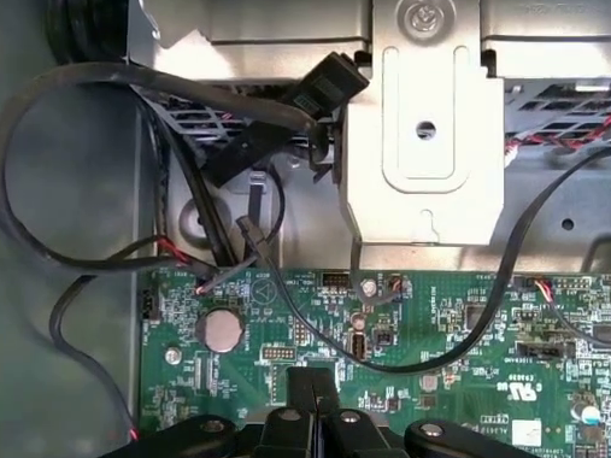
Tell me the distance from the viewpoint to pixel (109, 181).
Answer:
About 19.8cm.
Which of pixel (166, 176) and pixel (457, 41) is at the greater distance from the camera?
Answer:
Pixel (166, 176).
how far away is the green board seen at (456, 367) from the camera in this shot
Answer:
About 22.6cm.
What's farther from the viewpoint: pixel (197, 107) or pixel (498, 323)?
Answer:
Pixel (498, 323).
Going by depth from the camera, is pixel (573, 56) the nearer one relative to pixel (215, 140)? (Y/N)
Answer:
Y.
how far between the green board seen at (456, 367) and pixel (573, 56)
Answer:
About 13.9cm.
